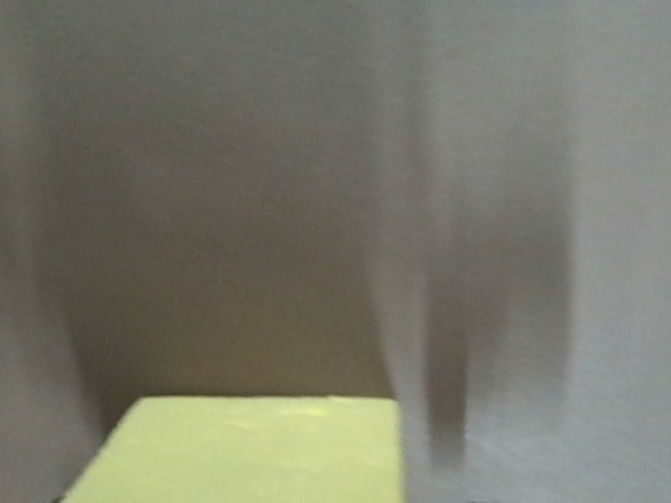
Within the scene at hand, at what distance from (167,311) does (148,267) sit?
11 millimetres

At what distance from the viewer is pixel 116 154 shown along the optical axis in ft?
0.54

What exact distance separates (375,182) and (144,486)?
7.9cm

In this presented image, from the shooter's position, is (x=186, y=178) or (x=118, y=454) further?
(x=186, y=178)

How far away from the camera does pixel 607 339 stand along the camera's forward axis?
16.6 cm

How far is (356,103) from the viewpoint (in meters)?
0.16

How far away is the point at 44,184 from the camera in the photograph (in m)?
0.17

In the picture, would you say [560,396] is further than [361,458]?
Yes

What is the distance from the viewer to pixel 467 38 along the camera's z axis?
15.6 cm

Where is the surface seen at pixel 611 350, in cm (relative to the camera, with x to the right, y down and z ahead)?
(6.3, 2.3, 16.6)

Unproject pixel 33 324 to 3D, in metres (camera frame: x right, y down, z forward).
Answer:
(-0.073, 0.018, 0.175)

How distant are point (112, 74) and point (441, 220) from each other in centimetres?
8.0

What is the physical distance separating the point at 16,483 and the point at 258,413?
7.1cm

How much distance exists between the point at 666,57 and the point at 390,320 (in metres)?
0.08

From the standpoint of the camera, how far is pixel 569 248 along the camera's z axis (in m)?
0.16

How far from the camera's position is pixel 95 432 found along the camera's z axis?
179 millimetres

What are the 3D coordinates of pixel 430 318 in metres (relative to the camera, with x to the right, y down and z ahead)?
(0.022, 0.015, 0.167)

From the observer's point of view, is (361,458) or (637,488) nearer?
(361,458)

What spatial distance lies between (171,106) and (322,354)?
0.07 m

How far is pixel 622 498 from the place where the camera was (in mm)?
172

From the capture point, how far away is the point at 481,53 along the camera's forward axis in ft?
0.51
